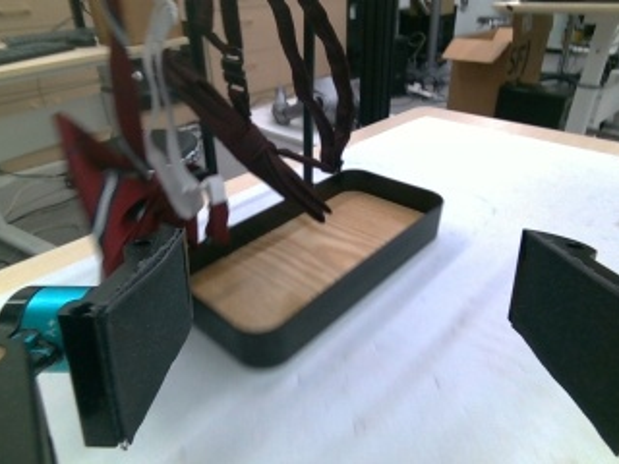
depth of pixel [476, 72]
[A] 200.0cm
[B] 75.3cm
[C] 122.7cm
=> [A]
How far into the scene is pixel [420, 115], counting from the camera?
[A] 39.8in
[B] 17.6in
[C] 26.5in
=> [C]
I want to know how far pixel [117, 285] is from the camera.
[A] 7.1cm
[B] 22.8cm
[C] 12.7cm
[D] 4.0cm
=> [A]
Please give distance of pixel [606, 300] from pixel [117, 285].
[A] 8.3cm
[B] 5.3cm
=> [A]
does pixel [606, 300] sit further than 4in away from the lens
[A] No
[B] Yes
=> [A]
